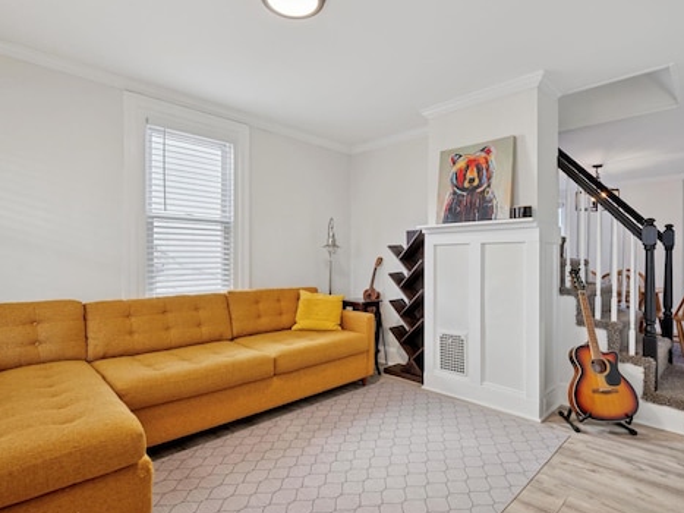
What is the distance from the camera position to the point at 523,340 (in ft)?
9.16

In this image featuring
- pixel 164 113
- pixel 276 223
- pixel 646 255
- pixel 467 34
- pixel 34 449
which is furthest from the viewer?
pixel 276 223

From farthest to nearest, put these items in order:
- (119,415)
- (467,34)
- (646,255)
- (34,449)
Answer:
(646,255) > (467,34) > (119,415) > (34,449)

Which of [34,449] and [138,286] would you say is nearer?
[34,449]

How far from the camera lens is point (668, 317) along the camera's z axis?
3131 millimetres

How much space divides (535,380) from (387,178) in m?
2.60

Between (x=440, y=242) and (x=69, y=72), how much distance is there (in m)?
3.06

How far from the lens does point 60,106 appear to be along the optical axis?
9.27 ft

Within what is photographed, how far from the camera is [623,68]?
8.44ft

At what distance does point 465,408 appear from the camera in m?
2.94

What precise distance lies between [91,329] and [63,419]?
1204 millimetres

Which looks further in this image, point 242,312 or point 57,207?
point 242,312

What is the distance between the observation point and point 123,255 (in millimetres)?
3069

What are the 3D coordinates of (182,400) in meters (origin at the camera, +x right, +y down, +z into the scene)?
(-0.95, 0.87, 2.36)

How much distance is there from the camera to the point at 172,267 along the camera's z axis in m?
3.36

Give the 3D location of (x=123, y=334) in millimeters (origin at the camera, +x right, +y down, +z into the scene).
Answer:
(-1509, 548, 2761)

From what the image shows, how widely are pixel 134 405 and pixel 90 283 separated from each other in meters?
1.21

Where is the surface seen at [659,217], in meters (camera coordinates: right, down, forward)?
(5.16, -0.63, 5.92)

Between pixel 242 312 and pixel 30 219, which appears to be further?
pixel 242 312

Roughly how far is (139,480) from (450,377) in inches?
94.3

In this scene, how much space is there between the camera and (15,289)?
2.66 m

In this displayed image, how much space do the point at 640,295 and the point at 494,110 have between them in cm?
318

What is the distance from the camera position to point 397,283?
3.87 meters
